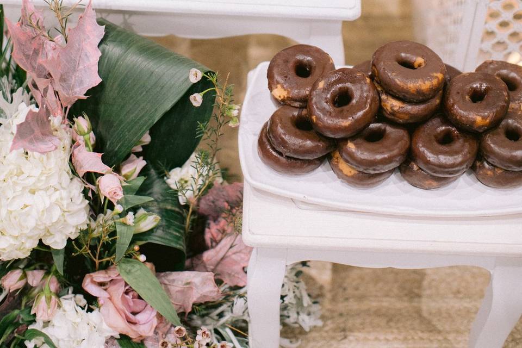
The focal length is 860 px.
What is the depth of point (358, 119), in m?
0.851
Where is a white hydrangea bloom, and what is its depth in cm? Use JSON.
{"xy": [187, 179], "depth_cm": 105.8}
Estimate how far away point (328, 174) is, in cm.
90.8
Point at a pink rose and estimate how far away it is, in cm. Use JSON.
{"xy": [121, 304], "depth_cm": 97.0}
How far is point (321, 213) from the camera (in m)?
0.908
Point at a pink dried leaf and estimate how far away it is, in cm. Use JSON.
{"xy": [189, 288], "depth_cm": 103.4}
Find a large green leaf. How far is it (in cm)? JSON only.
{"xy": [143, 99], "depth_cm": 98.8}
